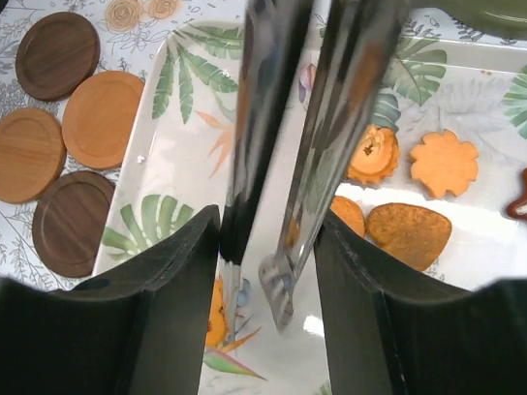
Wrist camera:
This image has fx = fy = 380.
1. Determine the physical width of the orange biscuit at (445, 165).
3.9cm
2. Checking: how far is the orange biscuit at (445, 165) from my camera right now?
24.7cm
